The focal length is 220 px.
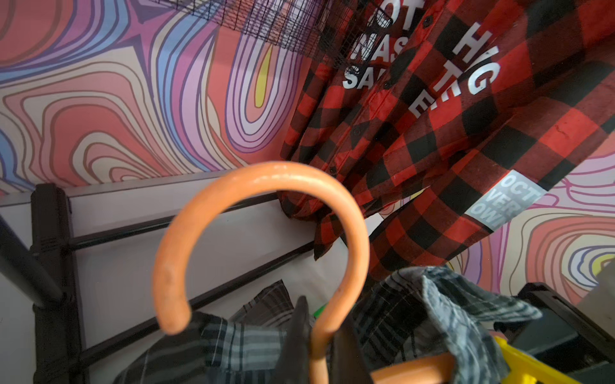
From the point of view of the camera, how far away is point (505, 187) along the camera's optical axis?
25.8cm

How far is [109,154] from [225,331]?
0.499m

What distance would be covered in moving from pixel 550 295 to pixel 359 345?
0.732 ft

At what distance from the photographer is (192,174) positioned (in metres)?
0.550

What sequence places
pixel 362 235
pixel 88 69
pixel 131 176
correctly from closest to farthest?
pixel 362 235, pixel 88 69, pixel 131 176

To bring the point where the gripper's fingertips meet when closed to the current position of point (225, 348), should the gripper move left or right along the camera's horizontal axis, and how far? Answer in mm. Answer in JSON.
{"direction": "left", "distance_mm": 34}

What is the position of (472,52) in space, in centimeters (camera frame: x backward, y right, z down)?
(-27.4, 21.0, -16.4)

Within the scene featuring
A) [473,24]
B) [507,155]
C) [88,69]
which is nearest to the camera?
[507,155]

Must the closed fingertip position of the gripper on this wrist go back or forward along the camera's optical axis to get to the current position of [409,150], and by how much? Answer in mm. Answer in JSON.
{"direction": "forward", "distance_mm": 225}

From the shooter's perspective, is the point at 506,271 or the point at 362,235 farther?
the point at 506,271

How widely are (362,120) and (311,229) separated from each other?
0.319 m

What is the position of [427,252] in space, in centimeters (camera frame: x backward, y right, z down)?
(-31.6, 17.5, 8.8)

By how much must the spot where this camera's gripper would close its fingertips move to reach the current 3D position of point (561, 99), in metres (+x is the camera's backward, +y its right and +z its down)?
(-0.116, 0.250, -0.134)

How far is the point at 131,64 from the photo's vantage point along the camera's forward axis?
34.5 centimetres

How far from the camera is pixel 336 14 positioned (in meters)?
0.398

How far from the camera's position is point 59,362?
24.8 cm

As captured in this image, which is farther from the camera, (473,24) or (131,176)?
(131,176)

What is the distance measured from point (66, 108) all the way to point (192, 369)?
0.470 m

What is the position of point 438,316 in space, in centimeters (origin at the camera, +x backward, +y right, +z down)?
(-8.5, 5.1, 4.7)

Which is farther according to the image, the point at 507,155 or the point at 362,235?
the point at 507,155

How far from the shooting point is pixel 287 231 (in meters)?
0.548

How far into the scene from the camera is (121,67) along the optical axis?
33.9 centimetres

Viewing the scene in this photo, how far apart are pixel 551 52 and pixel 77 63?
58.6 cm

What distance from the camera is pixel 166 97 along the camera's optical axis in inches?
16.02

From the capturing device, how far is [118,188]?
445 millimetres

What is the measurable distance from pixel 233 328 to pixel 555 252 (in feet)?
2.488

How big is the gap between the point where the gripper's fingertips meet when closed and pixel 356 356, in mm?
39
